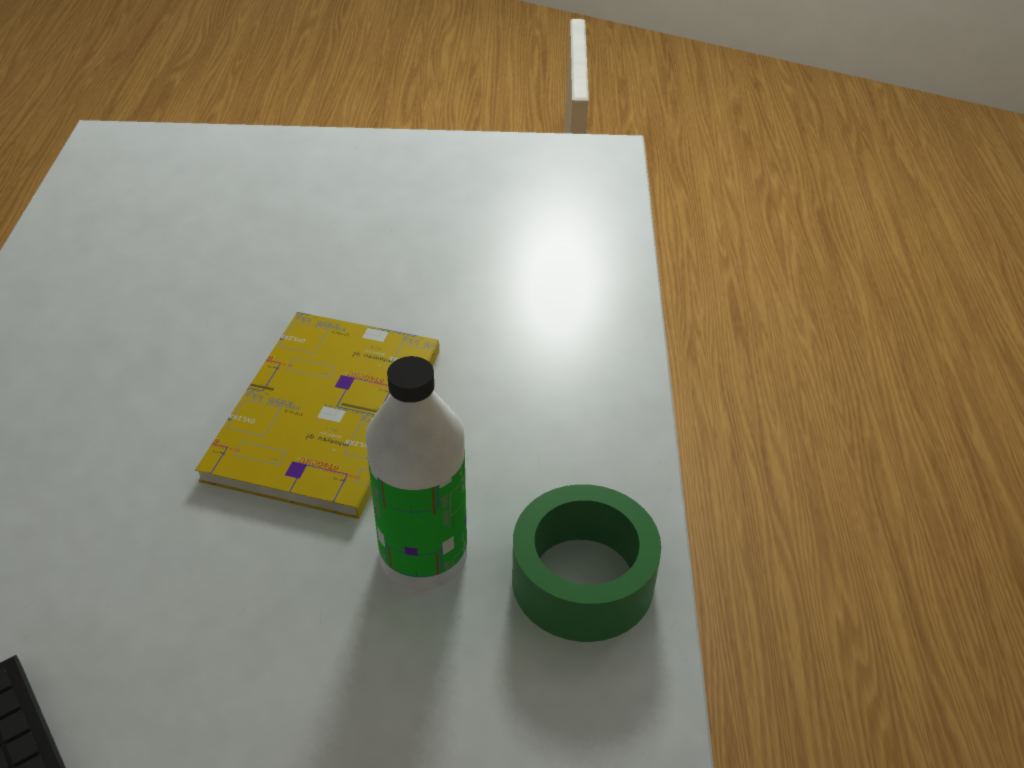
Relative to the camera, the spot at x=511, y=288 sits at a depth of 41 inches.
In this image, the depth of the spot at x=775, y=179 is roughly 94 inches.
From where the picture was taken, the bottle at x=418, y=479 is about 28 inches away.
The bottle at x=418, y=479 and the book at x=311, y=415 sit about 9 inches from each other.
